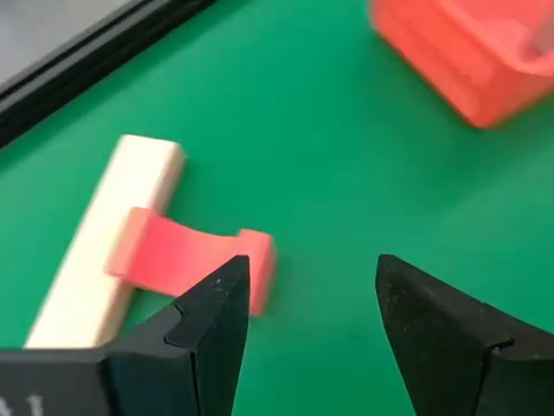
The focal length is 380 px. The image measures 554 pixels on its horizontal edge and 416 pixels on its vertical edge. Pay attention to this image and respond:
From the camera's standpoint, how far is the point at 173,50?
241 mm

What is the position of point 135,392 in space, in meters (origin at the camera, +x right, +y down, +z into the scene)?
(-0.015, 0.020, 0.040)

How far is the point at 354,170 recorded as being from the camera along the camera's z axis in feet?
0.630

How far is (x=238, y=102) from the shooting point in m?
0.219

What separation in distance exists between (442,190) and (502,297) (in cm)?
5.5

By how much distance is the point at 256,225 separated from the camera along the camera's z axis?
187mm

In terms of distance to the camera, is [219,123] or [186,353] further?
[219,123]

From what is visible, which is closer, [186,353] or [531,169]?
[186,353]

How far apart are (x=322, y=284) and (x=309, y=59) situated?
135mm

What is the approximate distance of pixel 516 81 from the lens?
0.148 metres

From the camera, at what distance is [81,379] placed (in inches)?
1.40

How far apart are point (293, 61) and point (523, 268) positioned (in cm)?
16.4

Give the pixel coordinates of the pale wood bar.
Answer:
(104, 250)

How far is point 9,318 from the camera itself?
0.598ft

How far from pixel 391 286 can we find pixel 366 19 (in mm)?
197

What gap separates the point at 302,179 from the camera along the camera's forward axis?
19.4cm

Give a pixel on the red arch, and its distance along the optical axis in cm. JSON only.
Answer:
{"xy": [194, 251], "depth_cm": 16.6}

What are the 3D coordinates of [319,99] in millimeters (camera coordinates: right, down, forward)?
(24, -61, 212)

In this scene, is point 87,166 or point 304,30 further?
point 304,30
